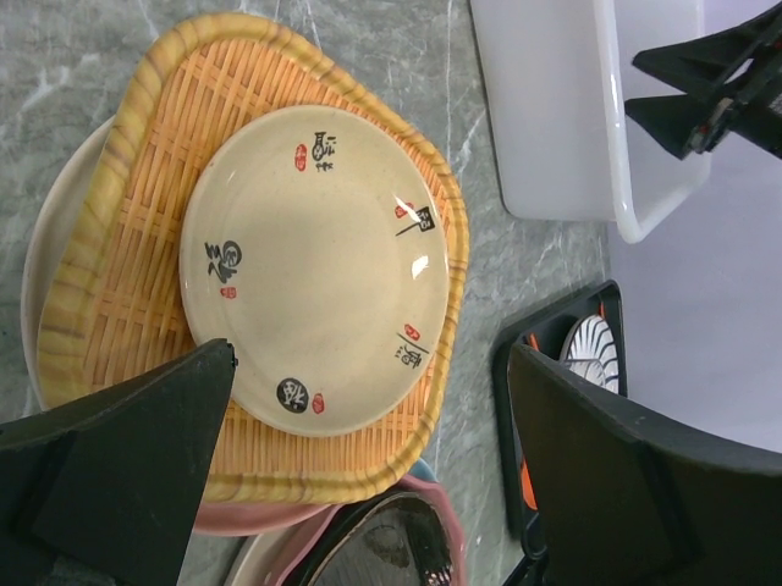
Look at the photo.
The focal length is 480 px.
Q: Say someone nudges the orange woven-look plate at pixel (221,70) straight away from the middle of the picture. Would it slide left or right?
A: left
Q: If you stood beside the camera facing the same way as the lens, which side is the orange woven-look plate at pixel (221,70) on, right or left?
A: left
